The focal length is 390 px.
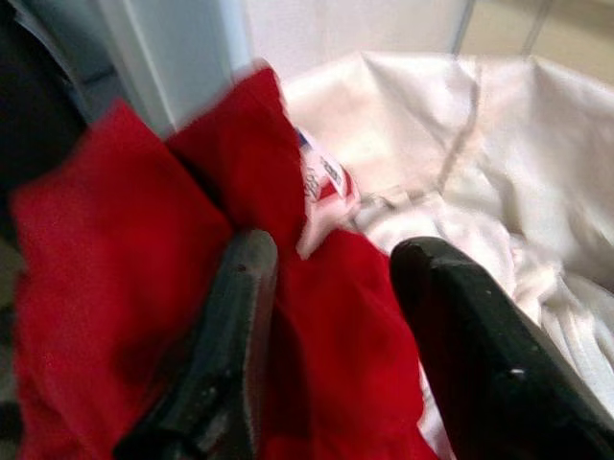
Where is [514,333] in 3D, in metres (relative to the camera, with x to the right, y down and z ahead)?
(0.032, 0.017, 0.061)

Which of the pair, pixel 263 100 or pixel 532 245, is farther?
pixel 532 245

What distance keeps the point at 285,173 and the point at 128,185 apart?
44 millimetres

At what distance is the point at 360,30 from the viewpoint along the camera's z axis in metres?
0.246

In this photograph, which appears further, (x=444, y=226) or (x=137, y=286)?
(x=444, y=226)

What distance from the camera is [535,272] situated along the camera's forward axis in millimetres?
281

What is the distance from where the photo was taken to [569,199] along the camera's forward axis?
0.245 meters

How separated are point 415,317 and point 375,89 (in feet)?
0.728

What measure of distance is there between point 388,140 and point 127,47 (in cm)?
21.1

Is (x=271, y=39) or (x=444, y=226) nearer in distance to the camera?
(x=271, y=39)

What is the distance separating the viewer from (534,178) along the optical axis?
0.251 m

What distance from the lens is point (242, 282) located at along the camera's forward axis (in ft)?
0.232

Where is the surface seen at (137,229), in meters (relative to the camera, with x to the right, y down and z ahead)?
(-0.046, 0.001, 0.105)

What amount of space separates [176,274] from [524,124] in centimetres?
22.3

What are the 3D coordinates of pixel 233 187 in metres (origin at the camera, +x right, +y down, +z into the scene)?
(-0.020, -0.010, 0.105)

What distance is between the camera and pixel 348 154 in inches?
10.38

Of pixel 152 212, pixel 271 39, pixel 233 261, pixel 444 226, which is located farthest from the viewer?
pixel 444 226

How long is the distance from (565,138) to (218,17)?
0.665 ft

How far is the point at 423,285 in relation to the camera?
8.1 cm

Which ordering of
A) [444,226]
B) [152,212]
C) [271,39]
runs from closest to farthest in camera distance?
1. [152,212]
2. [271,39]
3. [444,226]

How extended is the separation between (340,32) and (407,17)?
0.062 metres

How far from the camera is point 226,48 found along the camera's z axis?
0.202 m

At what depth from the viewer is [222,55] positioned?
20.4 cm
